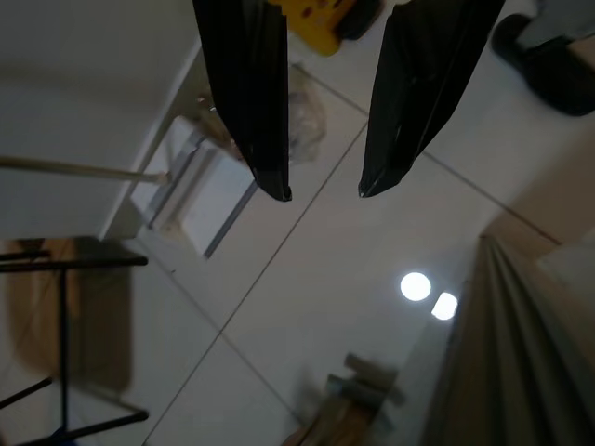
- Okay, point (244, 183) versus point (330, 27): which one's closer to the camera?
= point (330, 27)
- What depth does the camera see point (181, 393) at in metres? Just the number.
= 0.96
- Camera-to-point (264, 37) range in metres? Just the number.
= 0.07
- If I drew a straight line from point (353, 140) to point (244, 183), how long would it be in metres? Just the number.
= 0.26
- Can you tell how far point (280, 378) is from the camera in metres? Just the number.
= 0.83
- Point (353, 140) further away than point (226, 269)? (yes/no)
= no
